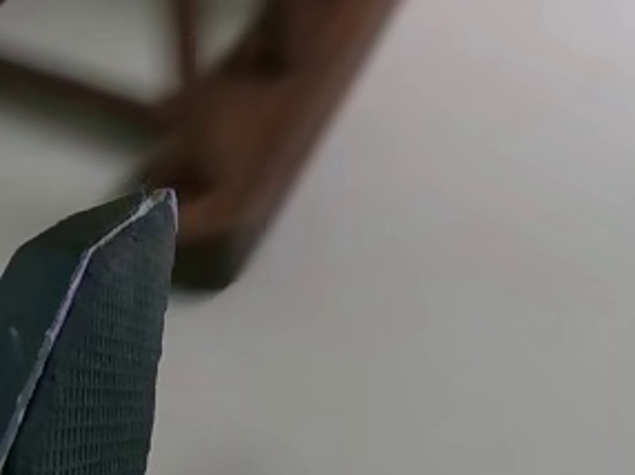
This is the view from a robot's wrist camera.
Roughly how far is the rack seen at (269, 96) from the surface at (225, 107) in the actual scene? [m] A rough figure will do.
Close to 0.01 m.

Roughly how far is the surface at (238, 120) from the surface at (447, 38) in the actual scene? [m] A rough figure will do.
Close to 0.08 m.

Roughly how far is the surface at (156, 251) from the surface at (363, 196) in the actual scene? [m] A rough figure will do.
Close to 0.10 m.

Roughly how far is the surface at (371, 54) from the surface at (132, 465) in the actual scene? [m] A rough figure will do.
Close to 0.16 m.

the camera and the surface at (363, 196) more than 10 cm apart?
yes

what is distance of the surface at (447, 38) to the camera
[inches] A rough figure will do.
Looks like 9 in.

